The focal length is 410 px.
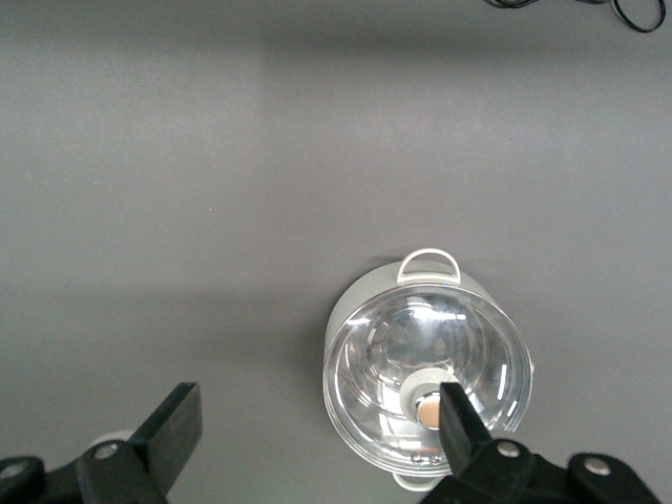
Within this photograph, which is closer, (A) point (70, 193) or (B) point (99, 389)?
(A) point (70, 193)

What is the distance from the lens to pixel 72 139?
0.559m

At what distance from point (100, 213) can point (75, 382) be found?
0.271 meters

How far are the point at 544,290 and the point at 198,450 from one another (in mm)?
582

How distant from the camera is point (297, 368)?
24.05 inches

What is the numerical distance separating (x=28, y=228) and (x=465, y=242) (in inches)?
24.72

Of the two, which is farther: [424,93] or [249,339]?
[249,339]

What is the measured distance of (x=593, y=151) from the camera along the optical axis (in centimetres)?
54.3

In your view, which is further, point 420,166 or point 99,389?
point 99,389

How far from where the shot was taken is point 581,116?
53.5 cm

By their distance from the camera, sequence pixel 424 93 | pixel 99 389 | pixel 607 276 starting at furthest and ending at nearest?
pixel 99 389
pixel 607 276
pixel 424 93

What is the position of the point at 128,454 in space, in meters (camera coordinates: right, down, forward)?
(-0.056, 0.053, 0.106)

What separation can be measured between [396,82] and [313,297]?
0.316 metres

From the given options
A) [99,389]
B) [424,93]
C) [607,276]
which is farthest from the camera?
[99,389]

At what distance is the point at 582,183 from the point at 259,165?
0.442 m

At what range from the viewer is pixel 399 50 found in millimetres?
528

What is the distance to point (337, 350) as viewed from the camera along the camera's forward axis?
0.469 metres

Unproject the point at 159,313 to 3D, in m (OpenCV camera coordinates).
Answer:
(-0.267, 0.089, 0.601)

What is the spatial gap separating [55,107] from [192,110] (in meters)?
0.192

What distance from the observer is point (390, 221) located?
0.567 m

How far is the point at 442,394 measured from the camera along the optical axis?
14.2 cm

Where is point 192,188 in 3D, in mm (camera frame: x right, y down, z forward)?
(-205, -91, 566)

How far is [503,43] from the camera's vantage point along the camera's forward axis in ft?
1.716
